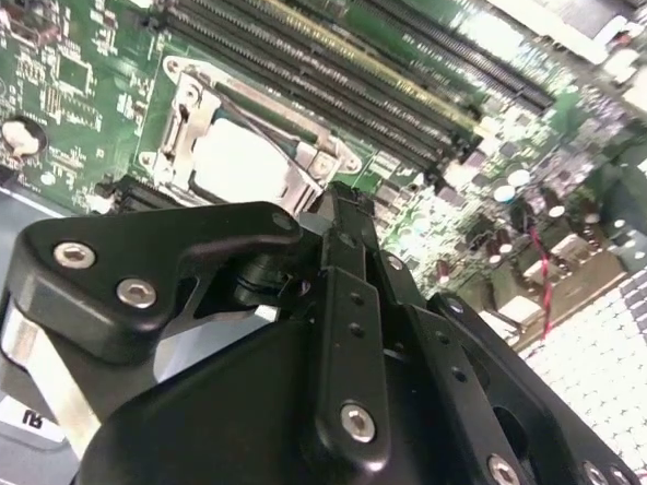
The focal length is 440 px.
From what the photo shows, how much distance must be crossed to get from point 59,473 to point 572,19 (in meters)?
0.24

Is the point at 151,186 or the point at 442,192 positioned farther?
the point at 151,186

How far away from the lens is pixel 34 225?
0.07 meters

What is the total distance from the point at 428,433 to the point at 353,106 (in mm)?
146

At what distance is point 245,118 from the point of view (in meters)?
0.20

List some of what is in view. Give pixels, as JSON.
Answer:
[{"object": "thin lever wire", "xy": [255, 116]}]

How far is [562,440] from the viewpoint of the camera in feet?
0.28

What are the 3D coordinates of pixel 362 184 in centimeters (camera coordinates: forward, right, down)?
(21.6, 1.9, -2.9)

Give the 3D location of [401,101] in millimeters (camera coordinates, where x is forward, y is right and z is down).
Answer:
(184, 33, -60)

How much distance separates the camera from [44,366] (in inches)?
2.69

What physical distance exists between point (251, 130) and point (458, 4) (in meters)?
0.10

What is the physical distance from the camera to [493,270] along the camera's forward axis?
0.23m

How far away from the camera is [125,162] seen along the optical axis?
23.1cm

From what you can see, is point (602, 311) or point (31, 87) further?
point (31, 87)

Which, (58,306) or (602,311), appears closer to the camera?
(58,306)

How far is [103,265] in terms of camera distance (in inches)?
2.76

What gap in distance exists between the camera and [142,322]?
0.07 meters
